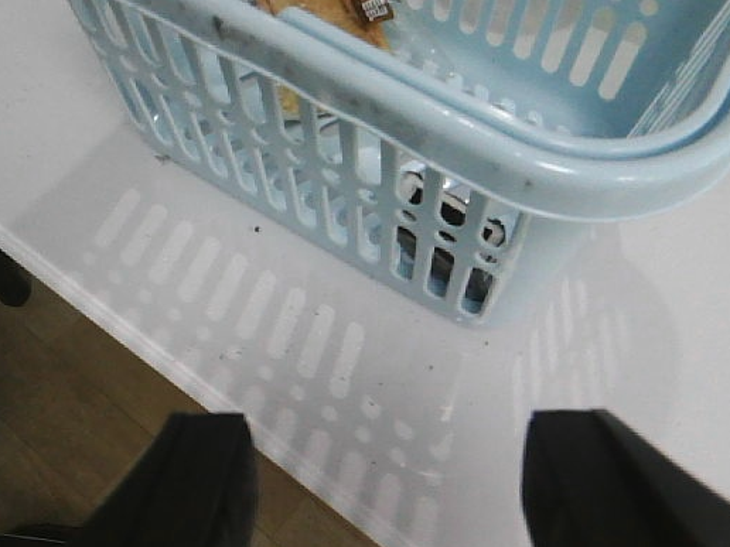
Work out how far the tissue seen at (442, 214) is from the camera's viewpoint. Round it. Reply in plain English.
Depth: 29 cm.
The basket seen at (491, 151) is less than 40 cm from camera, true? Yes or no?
yes
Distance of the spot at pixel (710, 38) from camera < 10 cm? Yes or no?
no
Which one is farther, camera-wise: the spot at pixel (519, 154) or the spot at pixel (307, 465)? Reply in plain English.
My answer is the spot at pixel (307, 465).
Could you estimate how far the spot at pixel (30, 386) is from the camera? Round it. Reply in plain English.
Looks like 117 cm.
